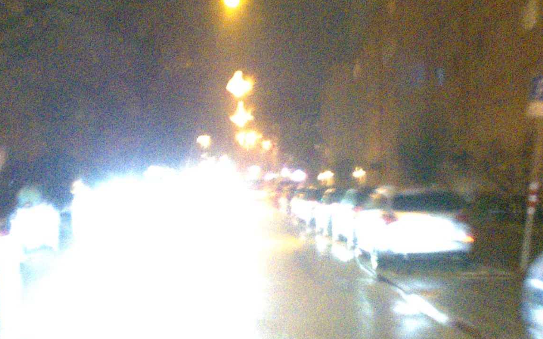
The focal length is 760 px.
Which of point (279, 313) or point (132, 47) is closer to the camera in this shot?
point (279, 313)

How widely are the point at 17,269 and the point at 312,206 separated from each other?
2335cm

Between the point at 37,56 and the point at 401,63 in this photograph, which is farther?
the point at 401,63

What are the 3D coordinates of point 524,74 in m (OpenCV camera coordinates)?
(4.25, -1.53, 12.83)

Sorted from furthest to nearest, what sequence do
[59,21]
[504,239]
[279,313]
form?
[59,21], [504,239], [279,313]

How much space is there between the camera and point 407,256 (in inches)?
530

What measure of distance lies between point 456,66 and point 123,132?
73.1 feet

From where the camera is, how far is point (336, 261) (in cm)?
1545

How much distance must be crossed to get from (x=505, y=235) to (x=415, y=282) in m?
1.73

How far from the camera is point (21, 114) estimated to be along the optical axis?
62.0 m

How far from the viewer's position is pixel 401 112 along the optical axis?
5335 cm

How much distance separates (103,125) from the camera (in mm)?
51537

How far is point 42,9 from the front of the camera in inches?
1049

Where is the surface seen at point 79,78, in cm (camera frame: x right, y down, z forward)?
(-967, -439, 3861)

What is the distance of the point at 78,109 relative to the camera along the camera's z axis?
130 ft

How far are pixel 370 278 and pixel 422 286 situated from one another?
97 cm

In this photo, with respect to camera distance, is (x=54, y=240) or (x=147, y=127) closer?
(x=54, y=240)

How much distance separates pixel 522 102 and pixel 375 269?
3.74 m

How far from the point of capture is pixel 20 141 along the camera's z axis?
2441 inches

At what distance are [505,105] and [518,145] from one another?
2.22 ft

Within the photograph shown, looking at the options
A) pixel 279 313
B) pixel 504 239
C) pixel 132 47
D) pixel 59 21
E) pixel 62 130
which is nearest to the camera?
pixel 279 313

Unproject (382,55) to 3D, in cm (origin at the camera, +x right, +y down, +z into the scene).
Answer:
(928, -909, 6405)

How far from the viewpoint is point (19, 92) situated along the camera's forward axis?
6163cm
